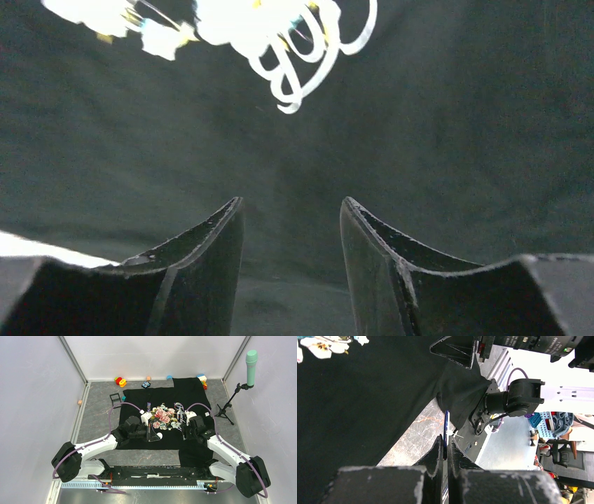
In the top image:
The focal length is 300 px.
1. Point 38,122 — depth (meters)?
Roughly 0.188 meters
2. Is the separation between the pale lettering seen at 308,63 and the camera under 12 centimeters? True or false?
False
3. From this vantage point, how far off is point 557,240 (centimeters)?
Roughly 18.0 centimeters
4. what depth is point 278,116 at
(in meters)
Roughly 0.178 meters
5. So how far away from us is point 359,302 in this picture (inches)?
Roughly 3.8 inches
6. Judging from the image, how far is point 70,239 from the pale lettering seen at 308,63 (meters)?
Roughly 0.196 meters
